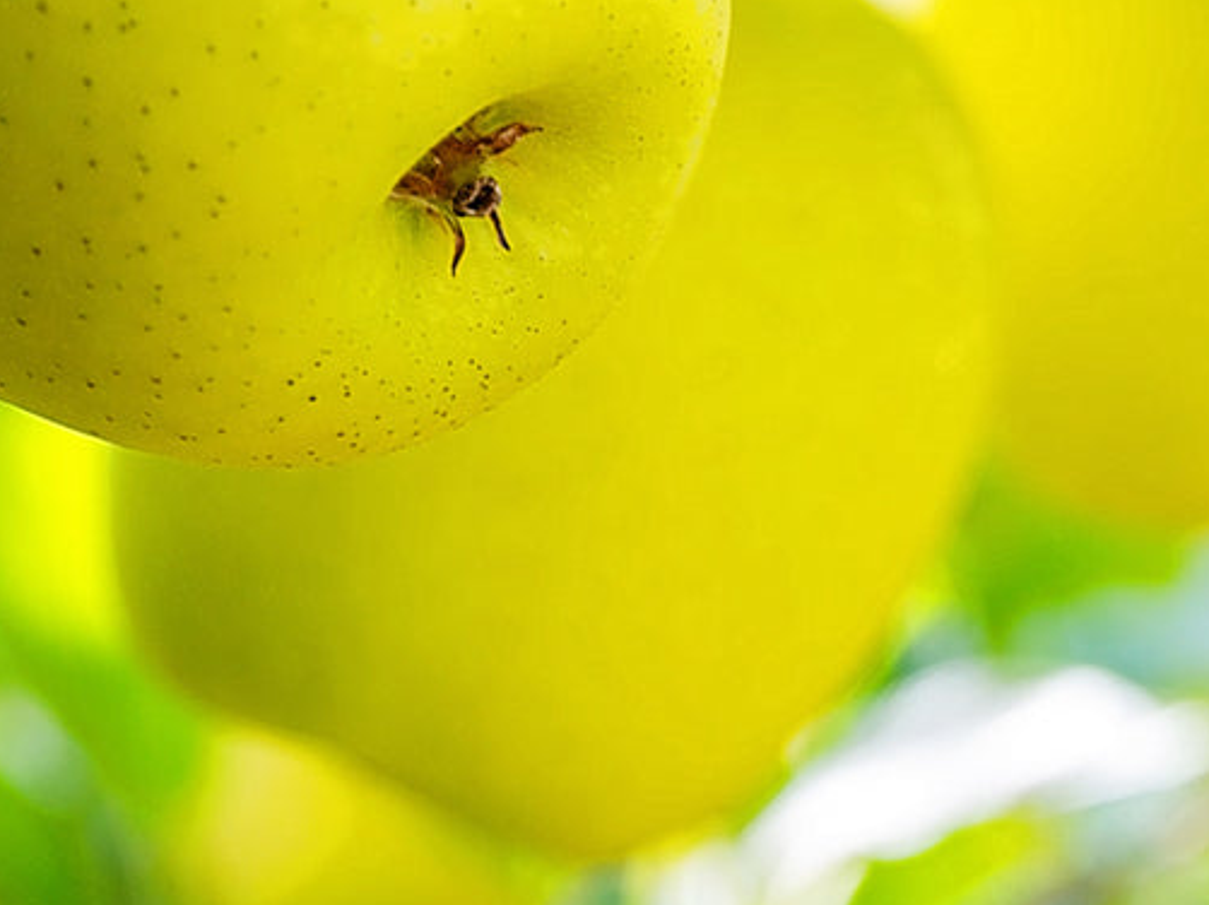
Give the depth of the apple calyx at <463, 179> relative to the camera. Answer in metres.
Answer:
0.260 metres
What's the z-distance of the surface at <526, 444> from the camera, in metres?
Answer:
0.360 metres
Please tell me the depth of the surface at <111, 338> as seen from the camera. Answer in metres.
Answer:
0.250 metres
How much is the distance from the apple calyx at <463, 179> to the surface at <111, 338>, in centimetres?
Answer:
2.7 centimetres
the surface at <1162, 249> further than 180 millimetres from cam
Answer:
yep
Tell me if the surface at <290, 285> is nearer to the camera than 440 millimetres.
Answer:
yep
